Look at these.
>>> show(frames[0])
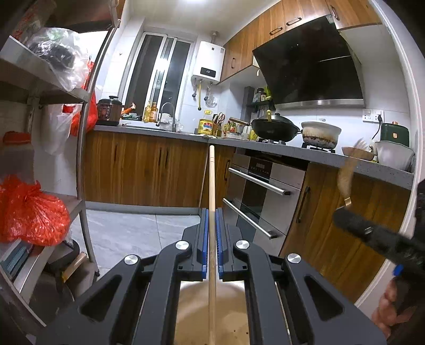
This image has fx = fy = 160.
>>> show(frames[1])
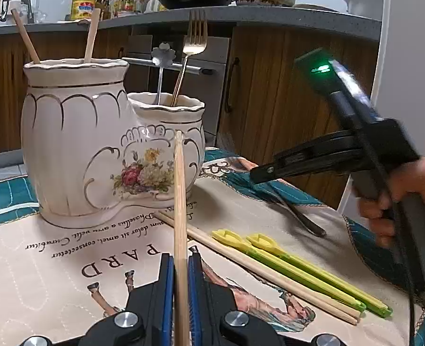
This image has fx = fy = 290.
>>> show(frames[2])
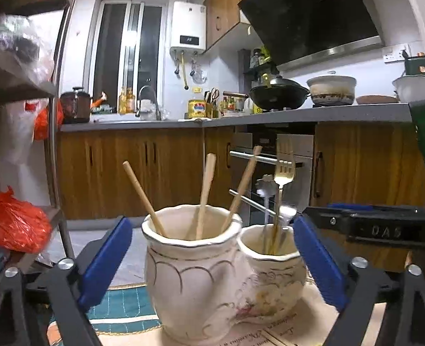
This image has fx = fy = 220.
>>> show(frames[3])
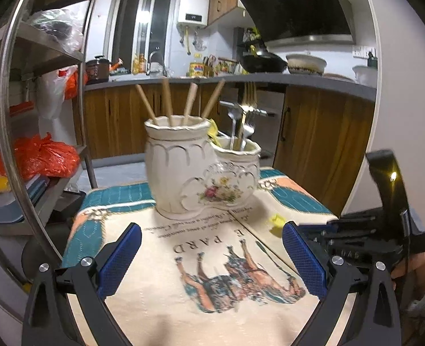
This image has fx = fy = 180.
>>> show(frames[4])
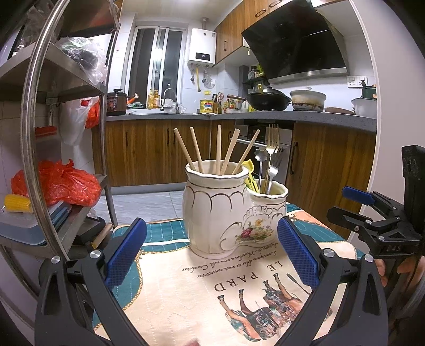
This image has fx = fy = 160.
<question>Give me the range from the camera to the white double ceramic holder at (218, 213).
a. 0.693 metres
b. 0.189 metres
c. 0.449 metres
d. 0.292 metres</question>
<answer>b</answer>
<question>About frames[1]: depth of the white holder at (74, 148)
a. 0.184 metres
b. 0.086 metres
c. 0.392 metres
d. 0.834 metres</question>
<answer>a</answer>
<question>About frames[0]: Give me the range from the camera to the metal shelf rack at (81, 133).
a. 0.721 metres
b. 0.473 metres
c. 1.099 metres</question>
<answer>b</answer>
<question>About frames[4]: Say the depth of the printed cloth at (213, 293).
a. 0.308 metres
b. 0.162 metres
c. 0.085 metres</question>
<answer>b</answer>
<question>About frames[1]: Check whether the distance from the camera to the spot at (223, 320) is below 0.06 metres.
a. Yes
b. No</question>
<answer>b</answer>
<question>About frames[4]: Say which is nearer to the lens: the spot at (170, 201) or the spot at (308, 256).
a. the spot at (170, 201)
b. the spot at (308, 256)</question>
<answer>b</answer>
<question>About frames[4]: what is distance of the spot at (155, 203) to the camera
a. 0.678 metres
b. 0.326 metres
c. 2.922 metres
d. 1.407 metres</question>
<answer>d</answer>
